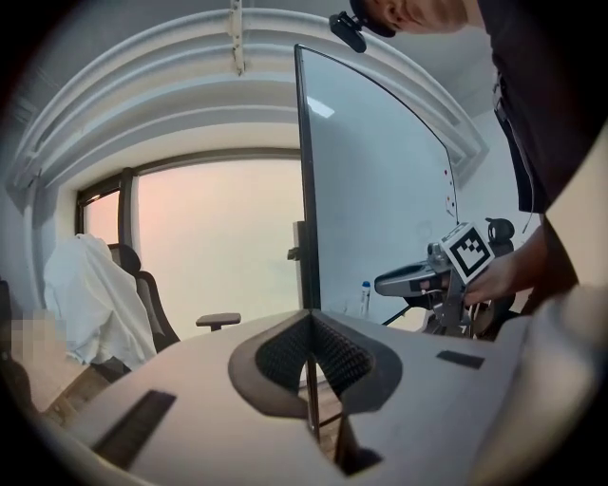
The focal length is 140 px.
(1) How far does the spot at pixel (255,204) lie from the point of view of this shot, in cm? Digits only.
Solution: 101.1
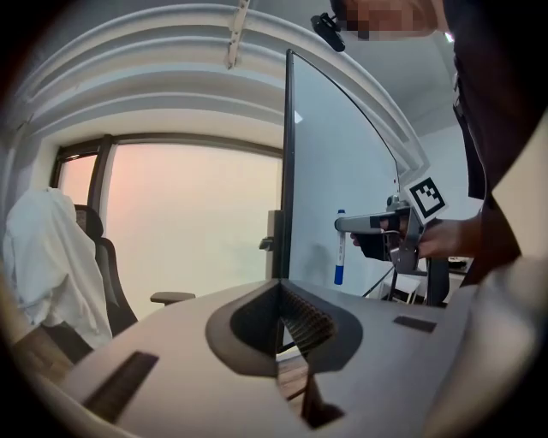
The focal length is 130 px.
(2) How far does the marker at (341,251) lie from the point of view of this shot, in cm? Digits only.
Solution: 22.5
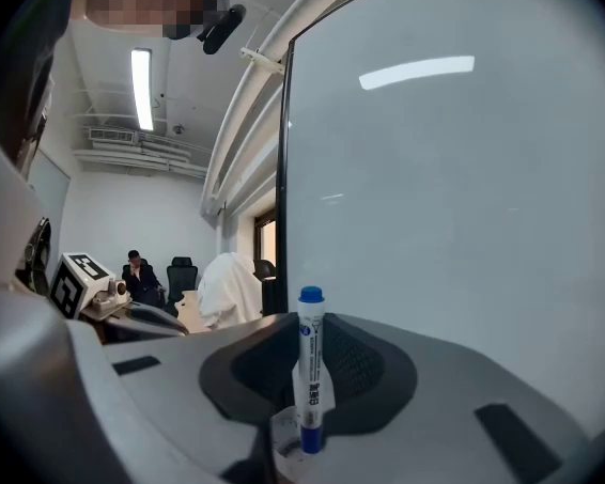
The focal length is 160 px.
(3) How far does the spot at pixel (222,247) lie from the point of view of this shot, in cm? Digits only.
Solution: 276.6
